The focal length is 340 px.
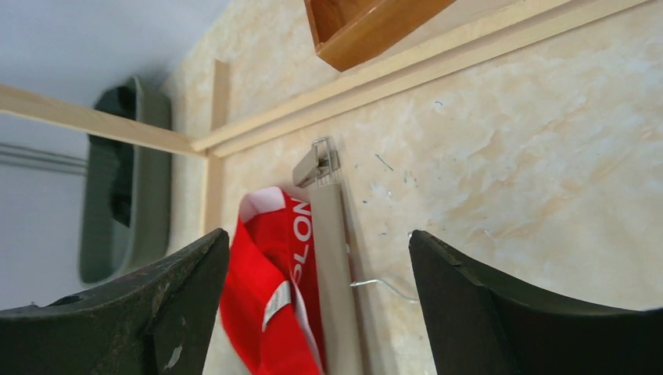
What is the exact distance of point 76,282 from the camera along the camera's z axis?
73.6cm

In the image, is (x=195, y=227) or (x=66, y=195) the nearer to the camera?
(x=195, y=227)

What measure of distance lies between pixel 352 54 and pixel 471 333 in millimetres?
273

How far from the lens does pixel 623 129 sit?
194mm

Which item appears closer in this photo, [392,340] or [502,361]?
[502,361]

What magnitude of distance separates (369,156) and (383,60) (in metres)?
0.086

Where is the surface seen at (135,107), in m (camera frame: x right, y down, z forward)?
(-0.361, -0.152, 0.617)

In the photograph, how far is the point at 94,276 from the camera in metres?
0.610

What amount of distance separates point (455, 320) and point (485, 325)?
0.019 m

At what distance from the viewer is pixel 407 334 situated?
0.852ft

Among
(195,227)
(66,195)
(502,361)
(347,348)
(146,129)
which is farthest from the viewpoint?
(66,195)

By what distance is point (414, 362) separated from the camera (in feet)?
0.831

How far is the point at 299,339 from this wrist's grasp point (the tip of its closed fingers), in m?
0.140

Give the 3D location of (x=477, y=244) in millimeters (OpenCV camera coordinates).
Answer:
(102, 39, 237)

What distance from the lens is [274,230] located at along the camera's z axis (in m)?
0.336

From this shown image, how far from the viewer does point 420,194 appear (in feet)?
0.886

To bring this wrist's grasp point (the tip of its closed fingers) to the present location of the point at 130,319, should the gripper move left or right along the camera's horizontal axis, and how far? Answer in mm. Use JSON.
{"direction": "left", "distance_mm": 39}

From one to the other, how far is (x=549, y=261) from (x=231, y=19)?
1.691 feet

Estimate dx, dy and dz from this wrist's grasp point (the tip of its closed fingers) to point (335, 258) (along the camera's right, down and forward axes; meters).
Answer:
(0.007, 0.037, 0.137)

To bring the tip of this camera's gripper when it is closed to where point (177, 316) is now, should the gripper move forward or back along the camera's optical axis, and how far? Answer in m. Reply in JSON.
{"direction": "back", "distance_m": 0.054}

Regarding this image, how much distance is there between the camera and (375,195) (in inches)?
11.70

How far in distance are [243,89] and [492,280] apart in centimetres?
43.4

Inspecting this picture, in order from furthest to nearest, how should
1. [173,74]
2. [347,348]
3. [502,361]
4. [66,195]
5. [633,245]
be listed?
[66,195]
[173,74]
[347,348]
[633,245]
[502,361]

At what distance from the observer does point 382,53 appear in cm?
31.5

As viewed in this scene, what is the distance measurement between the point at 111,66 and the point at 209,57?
20.9 centimetres

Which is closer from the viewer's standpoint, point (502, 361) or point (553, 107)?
point (502, 361)

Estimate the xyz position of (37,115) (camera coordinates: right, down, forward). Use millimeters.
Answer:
(-277, -70, 314)
